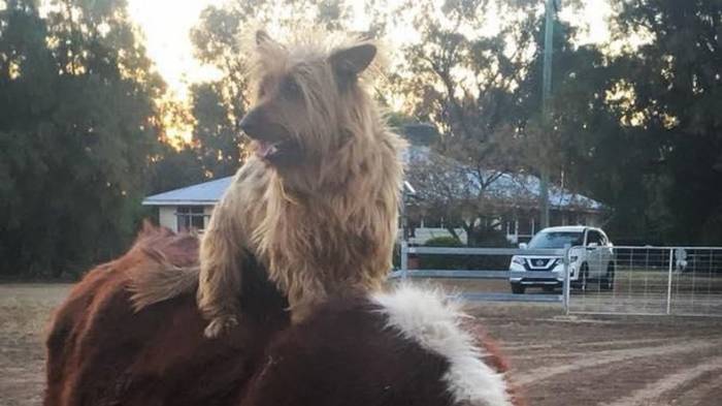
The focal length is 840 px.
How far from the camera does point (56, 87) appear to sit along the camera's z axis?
103 feet

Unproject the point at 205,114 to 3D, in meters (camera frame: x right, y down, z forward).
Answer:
(-8.91, -5.09, 48.25)

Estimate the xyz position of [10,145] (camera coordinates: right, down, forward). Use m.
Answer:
(-12.17, -2.01, 29.23)

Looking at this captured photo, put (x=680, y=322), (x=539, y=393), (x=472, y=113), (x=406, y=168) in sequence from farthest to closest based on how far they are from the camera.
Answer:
(x=472, y=113) → (x=680, y=322) → (x=539, y=393) → (x=406, y=168)

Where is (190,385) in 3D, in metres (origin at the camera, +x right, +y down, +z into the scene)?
(-0.45, 0.48, 2.23)

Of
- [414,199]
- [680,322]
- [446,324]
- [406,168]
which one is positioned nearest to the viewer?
[446,324]

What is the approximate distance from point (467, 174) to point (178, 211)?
16.0 m

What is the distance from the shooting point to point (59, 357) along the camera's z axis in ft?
10.7

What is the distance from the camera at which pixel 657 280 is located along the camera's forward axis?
1762 cm

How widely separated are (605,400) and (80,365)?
7.15 m

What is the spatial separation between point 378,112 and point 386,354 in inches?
46.7

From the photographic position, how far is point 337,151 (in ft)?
8.43

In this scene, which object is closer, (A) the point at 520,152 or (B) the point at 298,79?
(B) the point at 298,79

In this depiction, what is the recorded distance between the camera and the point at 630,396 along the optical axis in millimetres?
9125

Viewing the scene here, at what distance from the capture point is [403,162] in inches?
112

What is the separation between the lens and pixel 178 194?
4309 centimetres

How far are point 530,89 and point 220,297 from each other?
42971 millimetres

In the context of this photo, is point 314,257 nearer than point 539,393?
Yes

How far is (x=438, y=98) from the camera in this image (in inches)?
1622

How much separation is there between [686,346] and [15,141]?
23896 millimetres

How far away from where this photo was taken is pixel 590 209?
4119cm

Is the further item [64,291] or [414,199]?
[414,199]

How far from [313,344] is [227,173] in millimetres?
56006
